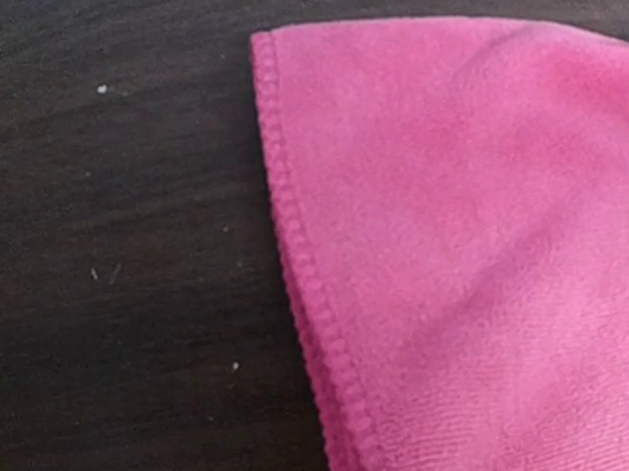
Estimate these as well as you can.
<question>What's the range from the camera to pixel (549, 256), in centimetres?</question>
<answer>Around 12 cm.</answer>
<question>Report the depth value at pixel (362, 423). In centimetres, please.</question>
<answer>That's 11 cm.</answer>
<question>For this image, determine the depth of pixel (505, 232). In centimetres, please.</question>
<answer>Roughly 12 cm.</answer>
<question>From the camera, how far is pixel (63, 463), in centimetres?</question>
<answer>Around 12 cm.</answer>
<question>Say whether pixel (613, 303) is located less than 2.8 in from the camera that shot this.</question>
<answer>No</answer>
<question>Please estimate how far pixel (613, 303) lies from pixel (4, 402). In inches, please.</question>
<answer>approx 6 in</answer>
